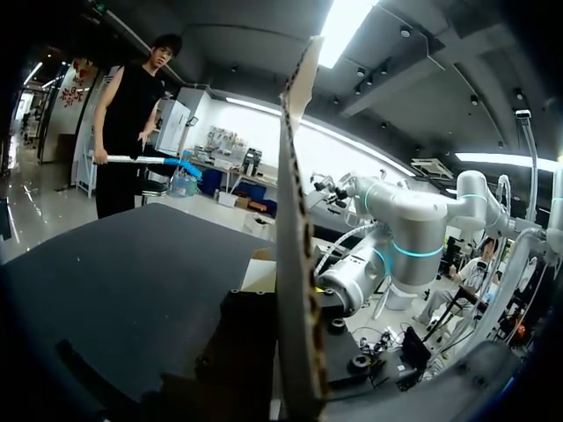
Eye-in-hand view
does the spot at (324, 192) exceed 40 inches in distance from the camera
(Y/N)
Y
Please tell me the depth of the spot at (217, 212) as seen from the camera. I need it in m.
3.369 metres
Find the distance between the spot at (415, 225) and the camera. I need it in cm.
24.5 centimetres
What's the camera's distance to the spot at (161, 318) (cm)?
20.2 centimetres
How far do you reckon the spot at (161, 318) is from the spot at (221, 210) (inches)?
137.3 inches
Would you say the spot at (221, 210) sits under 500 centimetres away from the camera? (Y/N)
Y
